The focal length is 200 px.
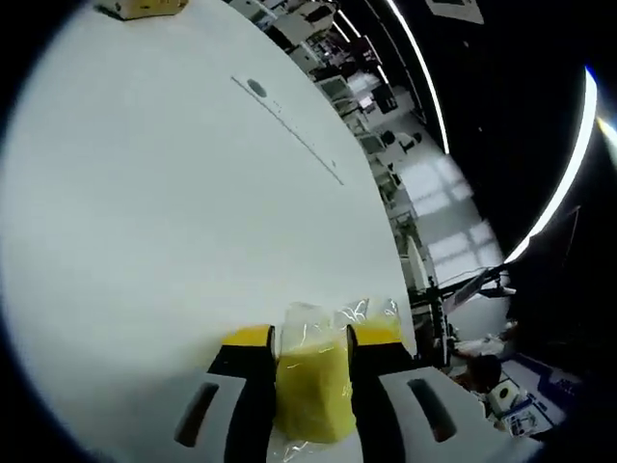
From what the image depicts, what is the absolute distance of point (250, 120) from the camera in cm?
20.4

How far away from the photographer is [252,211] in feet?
0.527

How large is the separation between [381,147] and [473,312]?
368.9 centimetres

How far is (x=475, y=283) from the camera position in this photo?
0.621 meters

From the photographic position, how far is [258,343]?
0.275ft

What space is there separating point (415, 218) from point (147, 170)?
16.440ft

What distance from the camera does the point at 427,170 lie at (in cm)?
454.7

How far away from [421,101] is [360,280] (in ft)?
20.398

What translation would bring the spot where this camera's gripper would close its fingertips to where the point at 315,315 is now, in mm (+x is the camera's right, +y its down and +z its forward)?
(5, 25, 48)

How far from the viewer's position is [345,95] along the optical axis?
2.131 metres

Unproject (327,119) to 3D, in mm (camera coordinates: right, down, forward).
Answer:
(46, -351, 568)

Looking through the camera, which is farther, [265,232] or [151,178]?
[265,232]

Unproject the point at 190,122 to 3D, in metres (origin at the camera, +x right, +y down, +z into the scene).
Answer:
(-0.099, -0.088, 0.127)

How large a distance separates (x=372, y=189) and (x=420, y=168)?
4.975 meters

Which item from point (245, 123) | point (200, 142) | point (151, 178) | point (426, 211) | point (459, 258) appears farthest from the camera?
point (426, 211)

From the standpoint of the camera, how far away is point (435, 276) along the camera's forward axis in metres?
3.771

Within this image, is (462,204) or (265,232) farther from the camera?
(462,204)

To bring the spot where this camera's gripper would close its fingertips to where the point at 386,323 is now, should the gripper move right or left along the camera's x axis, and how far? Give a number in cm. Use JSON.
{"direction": "right", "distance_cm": 9.9}

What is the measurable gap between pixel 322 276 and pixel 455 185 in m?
5.342

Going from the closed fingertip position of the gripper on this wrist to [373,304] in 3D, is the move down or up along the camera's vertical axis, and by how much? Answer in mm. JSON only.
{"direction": "down", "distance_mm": 62}

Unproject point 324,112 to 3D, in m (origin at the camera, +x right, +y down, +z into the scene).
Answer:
(0.038, -0.384, 0.577)

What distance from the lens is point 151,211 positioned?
8.7cm

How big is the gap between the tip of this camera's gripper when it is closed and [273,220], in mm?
89

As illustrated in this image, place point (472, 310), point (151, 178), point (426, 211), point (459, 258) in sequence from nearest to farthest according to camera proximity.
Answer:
point (151, 178) → point (472, 310) → point (459, 258) → point (426, 211)

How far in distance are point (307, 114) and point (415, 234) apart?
4471 mm

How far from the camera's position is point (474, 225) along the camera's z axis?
357.1 cm
